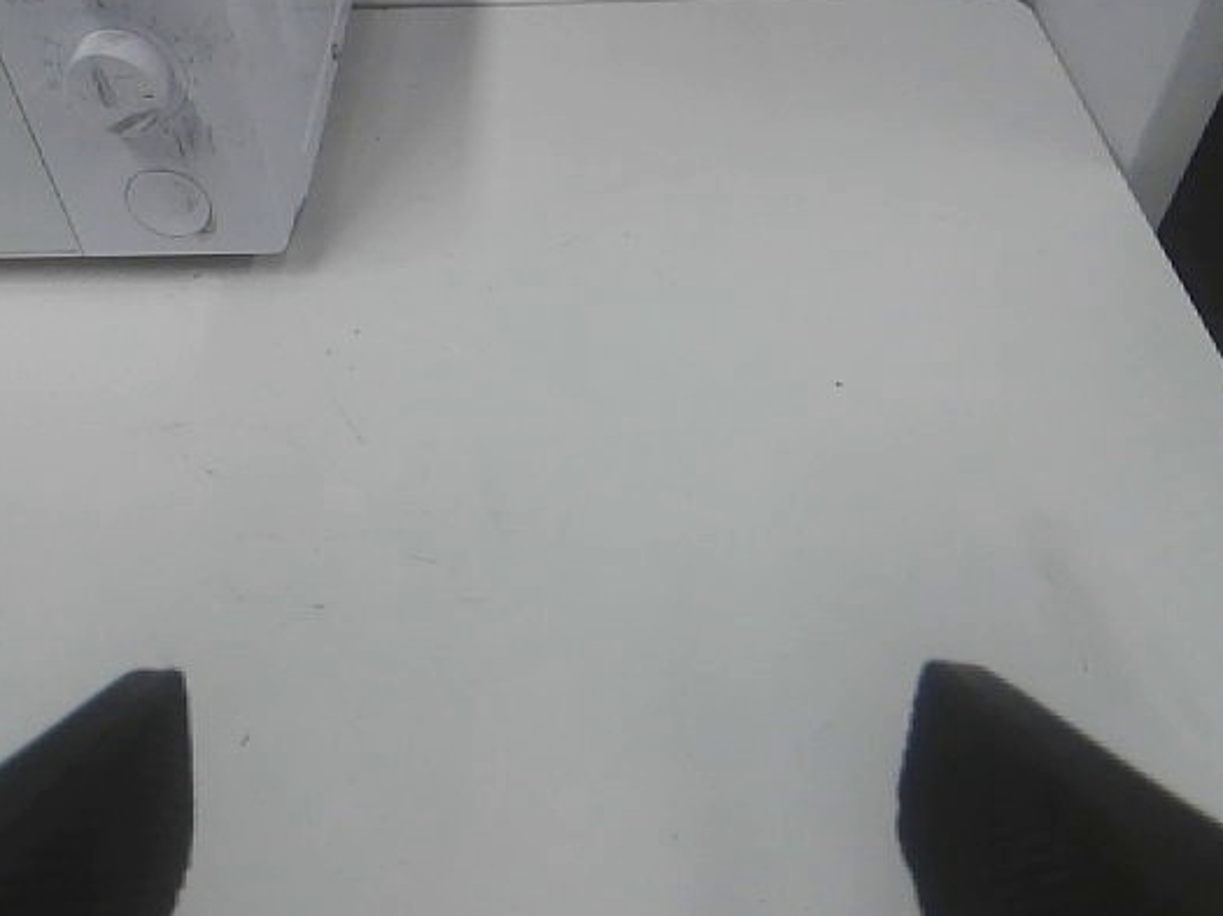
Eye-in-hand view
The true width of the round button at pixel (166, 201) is 3.6 cm.
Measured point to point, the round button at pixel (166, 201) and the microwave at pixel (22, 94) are 6.7 cm apart.
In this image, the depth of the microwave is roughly 46.3 cm.
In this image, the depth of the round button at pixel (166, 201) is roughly 50.1 cm.
